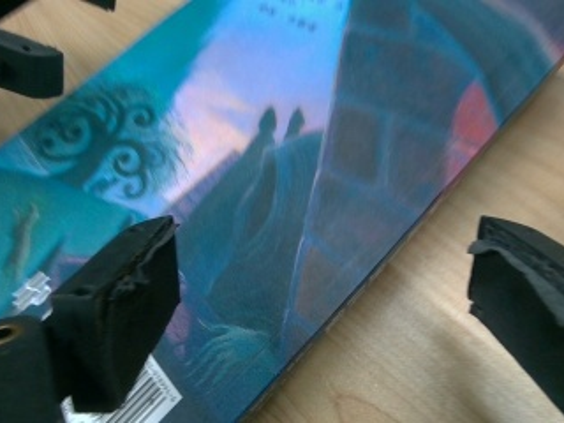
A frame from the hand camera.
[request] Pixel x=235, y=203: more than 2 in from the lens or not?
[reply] Yes.
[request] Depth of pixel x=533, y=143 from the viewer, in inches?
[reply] Approx. 6 in.
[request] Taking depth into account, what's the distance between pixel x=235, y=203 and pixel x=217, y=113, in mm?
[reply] Approx. 50 mm.
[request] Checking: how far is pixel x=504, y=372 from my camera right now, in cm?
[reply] Approx. 12 cm.
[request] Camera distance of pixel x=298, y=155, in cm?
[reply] Approx. 14 cm.
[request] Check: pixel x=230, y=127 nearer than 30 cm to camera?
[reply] Yes.
